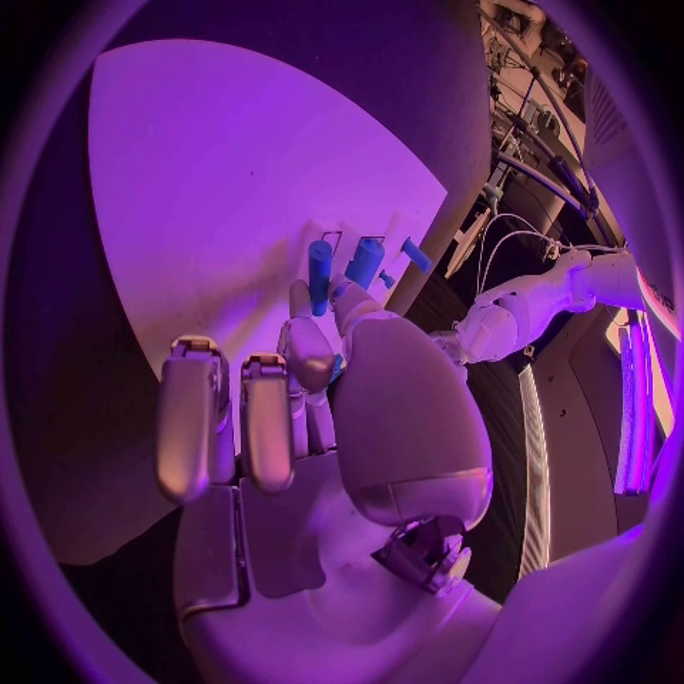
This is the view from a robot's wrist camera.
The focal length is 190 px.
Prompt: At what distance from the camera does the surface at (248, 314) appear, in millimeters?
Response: I'd say 125 mm.

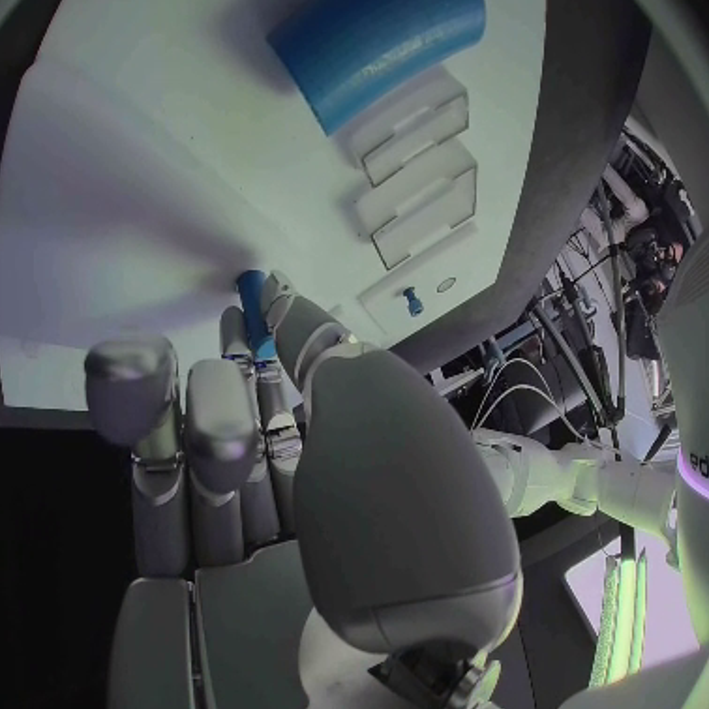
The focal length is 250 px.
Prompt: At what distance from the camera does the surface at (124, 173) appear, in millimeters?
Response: I'd say 61 mm.

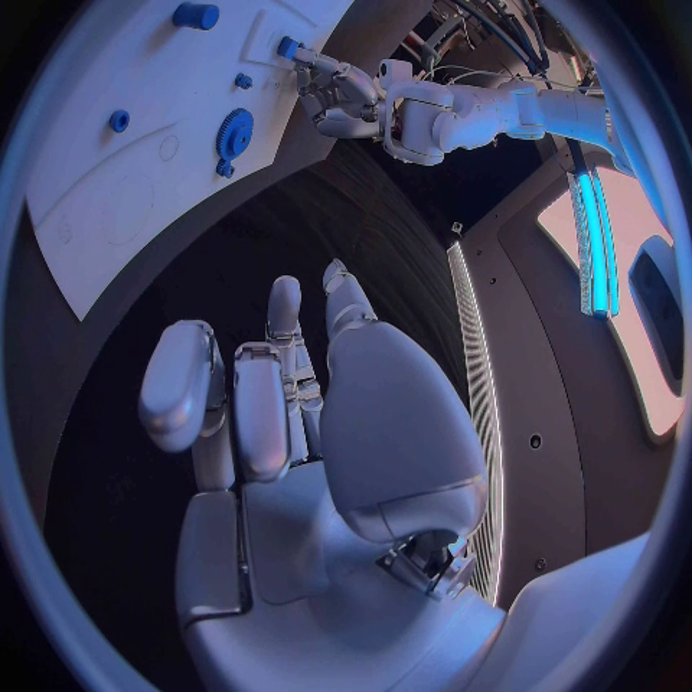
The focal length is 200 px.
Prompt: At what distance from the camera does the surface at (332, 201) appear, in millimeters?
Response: I'd say 1188 mm.

